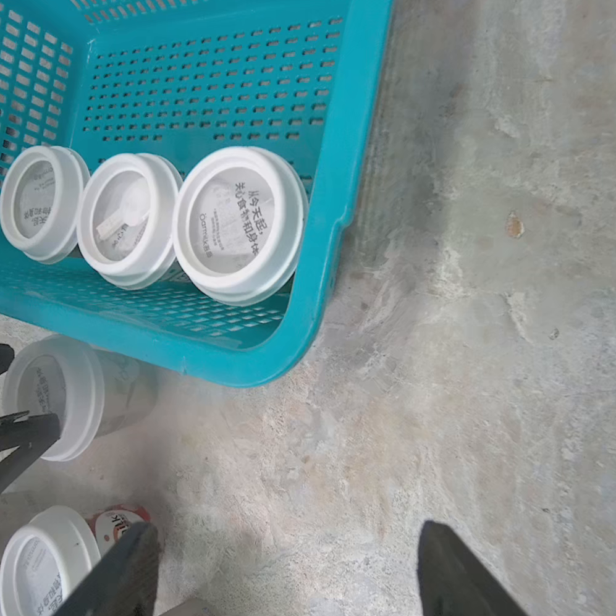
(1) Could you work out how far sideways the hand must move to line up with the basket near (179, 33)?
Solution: 9.3 centimetres to the left
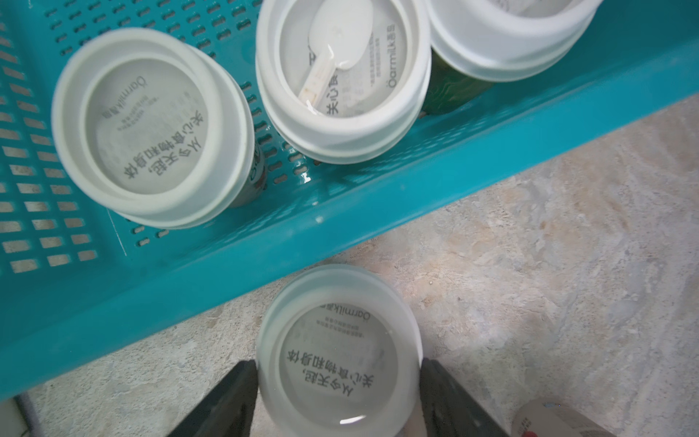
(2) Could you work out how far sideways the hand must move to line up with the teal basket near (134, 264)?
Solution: 14.2 centimetres to the left
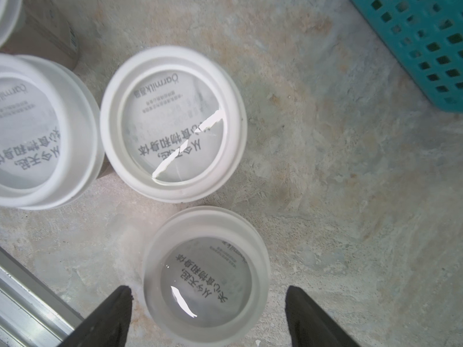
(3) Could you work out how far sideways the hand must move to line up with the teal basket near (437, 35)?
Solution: 14.6 centimetres to the right
